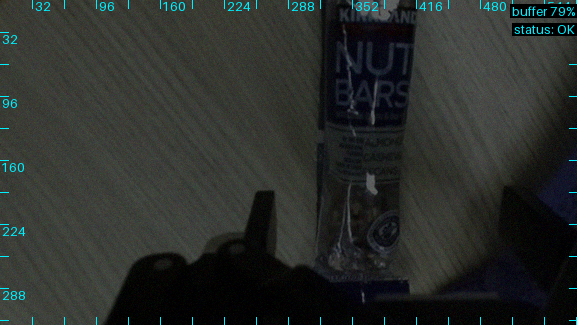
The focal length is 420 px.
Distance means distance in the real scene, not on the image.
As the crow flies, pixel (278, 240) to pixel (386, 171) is 6.6 cm.
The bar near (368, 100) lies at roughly 15.9 cm from the camera.
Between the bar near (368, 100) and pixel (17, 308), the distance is 20.6 cm.
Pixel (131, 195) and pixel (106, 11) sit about 8.2 cm from each other.
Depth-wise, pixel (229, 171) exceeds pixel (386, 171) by 2.5 cm.
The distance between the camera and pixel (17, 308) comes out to 22.2 cm.
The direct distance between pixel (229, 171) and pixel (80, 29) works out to 8.7 cm.
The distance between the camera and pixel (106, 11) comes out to 17.8 cm.
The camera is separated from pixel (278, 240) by 20.3 cm.
